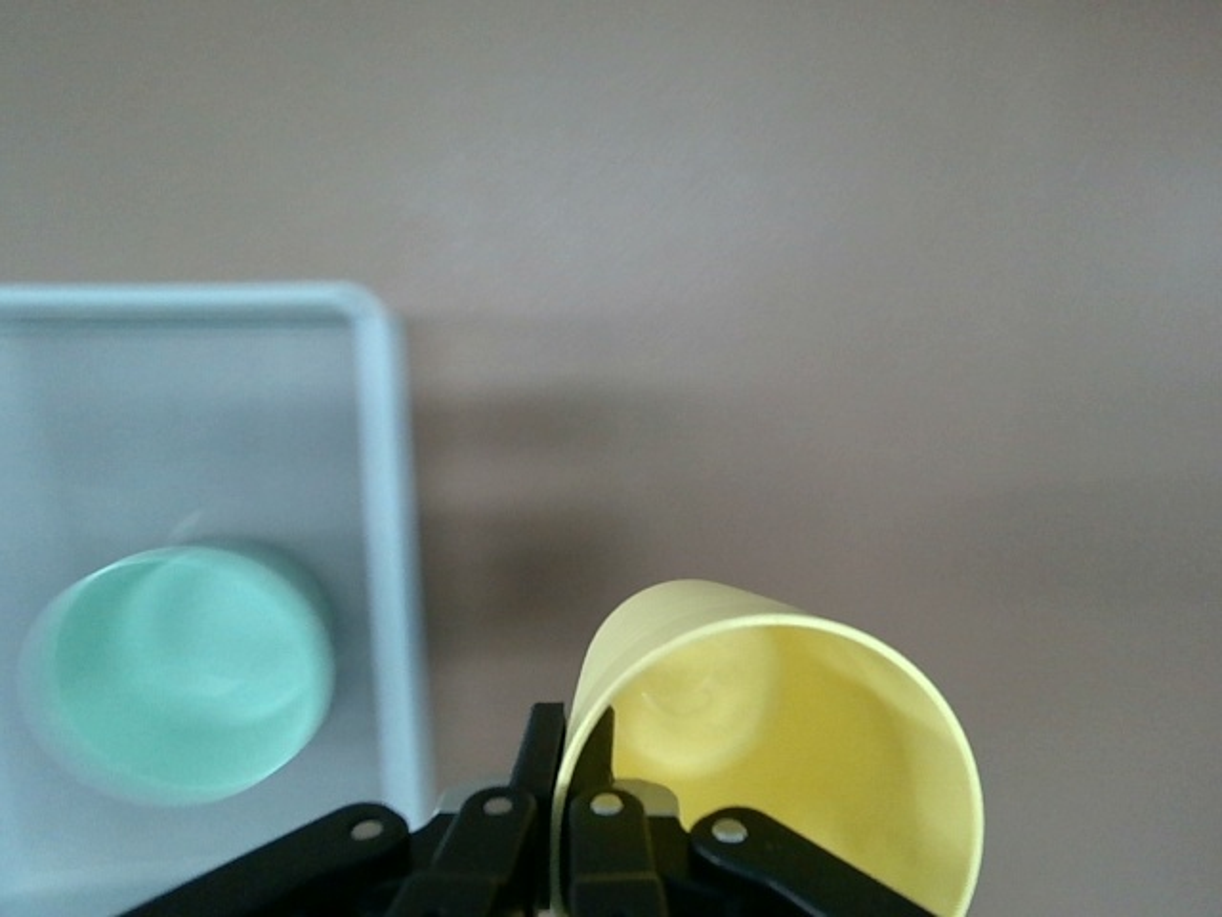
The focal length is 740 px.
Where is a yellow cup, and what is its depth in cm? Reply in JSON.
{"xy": [802, 726], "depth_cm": 19.0}
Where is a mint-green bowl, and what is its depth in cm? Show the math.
Pixel: (182, 671)
Endpoints: (18, 676), (335, 676)
Span in the image = 335 − 18 = 317 px
Physical span ≈ 15.7 cm
Depth = focal length × physical span / span in the image = 740 × 15.7 / 317 = 36.6 cm
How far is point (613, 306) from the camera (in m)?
0.369
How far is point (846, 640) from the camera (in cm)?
14.5
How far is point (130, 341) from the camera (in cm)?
34.1
